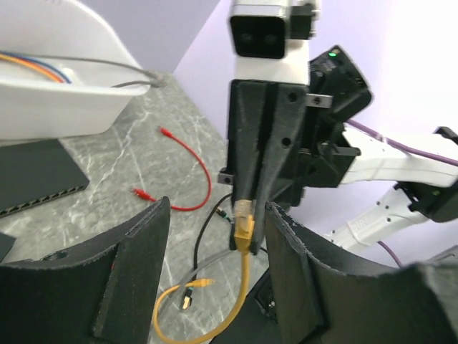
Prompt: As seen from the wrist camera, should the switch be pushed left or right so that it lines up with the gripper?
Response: right

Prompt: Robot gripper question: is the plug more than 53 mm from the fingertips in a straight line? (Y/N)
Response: N

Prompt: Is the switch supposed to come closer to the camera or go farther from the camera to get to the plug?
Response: closer

